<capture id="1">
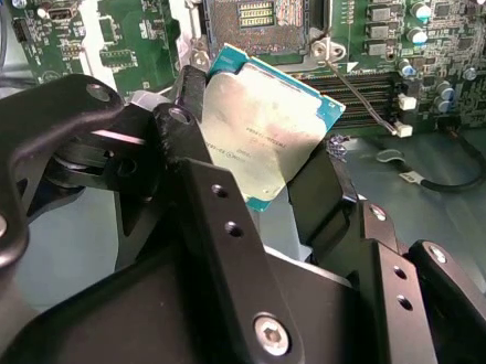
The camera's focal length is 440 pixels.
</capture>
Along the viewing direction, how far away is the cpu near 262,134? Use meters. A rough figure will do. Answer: 0.14 m
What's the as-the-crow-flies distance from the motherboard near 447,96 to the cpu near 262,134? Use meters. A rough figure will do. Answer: 0.18 m
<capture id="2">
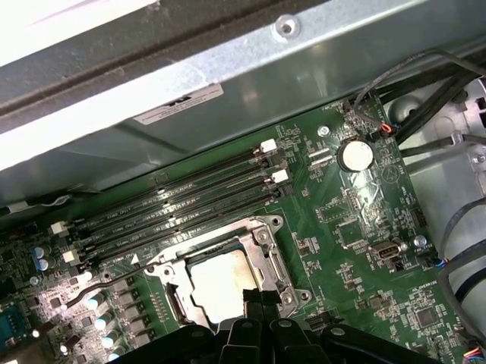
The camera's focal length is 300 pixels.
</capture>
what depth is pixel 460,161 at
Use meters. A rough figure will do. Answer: 0.22 m
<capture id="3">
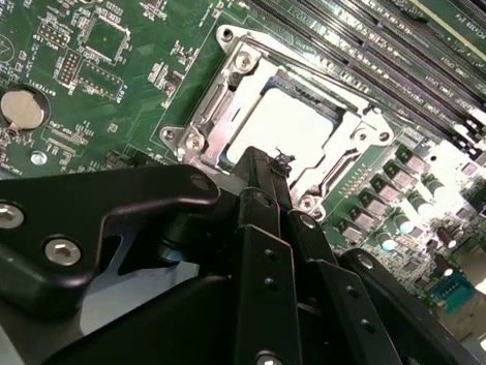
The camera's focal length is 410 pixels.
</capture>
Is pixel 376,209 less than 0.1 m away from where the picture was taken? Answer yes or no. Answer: no
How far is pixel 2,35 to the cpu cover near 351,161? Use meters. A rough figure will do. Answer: 0.18 m
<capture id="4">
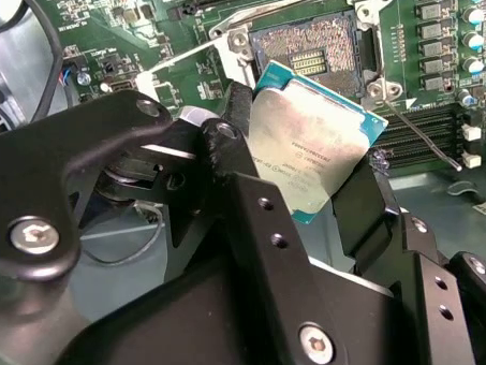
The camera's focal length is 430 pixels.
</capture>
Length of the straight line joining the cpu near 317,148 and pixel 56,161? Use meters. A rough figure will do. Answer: 0.09 m
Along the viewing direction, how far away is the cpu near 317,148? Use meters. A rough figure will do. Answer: 0.14 m
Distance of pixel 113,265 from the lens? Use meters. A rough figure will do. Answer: 0.29 m
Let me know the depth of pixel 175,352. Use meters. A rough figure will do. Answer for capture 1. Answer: 0.06 m
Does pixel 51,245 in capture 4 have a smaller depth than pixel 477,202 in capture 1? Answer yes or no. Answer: yes
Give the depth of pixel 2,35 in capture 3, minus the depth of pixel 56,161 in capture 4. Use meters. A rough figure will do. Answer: 0.10 m
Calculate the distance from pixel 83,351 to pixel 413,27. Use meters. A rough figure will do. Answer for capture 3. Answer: 0.19 m
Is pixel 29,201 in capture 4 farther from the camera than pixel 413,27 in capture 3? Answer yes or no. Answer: no
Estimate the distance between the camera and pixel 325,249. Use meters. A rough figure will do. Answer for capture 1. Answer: 0.12 m
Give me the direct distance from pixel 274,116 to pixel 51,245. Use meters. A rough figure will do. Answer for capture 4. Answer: 0.09 m
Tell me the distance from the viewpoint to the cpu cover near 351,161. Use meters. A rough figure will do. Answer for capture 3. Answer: 0.21 m
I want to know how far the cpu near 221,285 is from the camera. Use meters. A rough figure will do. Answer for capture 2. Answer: 0.20 m
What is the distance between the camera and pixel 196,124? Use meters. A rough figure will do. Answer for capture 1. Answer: 0.11 m
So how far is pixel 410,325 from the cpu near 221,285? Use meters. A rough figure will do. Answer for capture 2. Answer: 0.14 m
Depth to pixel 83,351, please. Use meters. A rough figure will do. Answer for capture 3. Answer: 0.06 m
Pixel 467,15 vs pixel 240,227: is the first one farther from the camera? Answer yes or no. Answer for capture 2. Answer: no
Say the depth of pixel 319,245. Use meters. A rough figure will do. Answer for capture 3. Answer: 0.11 m
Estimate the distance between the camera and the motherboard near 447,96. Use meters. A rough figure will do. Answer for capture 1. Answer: 0.27 m
